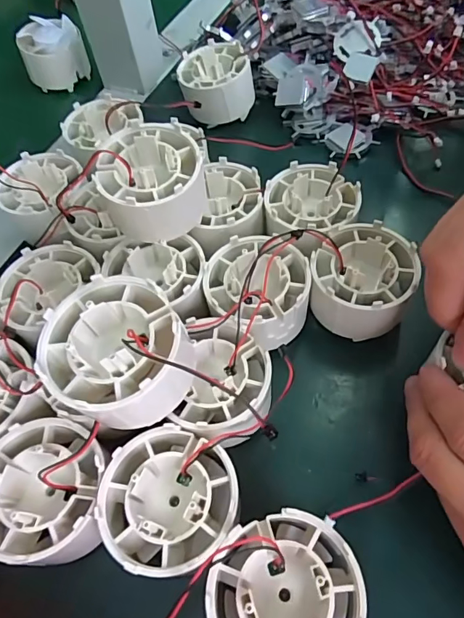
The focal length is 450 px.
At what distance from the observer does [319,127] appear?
319 mm

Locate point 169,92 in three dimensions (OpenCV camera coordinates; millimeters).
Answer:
(-53, -185, 387)

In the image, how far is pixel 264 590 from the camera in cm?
16.1

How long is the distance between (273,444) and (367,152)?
0.21m

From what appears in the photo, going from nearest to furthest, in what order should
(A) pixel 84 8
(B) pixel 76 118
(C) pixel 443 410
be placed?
(C) pixel 443 410 < (B) pixel 76 118 < (A) pixel 84 8

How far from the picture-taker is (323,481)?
0.20 metres

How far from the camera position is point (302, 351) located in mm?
231

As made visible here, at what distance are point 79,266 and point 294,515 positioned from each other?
0.16m

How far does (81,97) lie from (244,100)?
169 mm

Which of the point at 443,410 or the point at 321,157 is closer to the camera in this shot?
the point at 443,410

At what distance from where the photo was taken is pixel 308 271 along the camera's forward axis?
216mm

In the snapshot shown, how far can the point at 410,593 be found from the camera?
174mm

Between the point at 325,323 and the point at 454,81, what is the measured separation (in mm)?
232

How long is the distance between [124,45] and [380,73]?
0.19 metres

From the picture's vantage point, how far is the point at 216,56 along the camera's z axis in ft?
1.08

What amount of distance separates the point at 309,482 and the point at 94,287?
4.87 inches

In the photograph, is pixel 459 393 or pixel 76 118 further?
pixel 76 118

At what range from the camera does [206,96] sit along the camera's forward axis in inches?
12.33

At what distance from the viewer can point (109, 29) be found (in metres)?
0.35

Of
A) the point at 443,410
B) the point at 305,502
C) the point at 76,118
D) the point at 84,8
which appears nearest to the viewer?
the point at 443,410

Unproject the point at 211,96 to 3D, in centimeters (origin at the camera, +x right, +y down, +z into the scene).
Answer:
(-1.4, -14.7, 31.3)

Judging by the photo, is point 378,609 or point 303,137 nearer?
point 378,609

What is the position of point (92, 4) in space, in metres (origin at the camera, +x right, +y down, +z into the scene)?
(-0.102, -0.225, 0.337)
